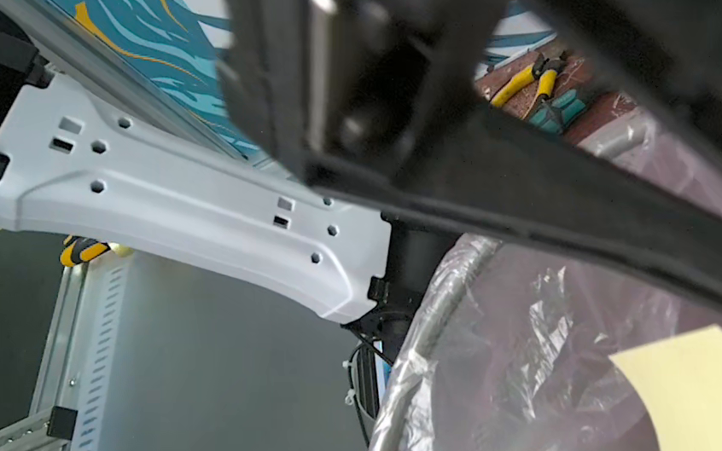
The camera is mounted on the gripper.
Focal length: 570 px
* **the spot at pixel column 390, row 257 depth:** 35.0 centimetres
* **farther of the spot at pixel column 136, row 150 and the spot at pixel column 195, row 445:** the spot at pixel column 195, row 445
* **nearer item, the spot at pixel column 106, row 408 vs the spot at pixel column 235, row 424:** the spot at pixel column 235, row 424
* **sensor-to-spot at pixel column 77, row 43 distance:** 61.3 centimetres
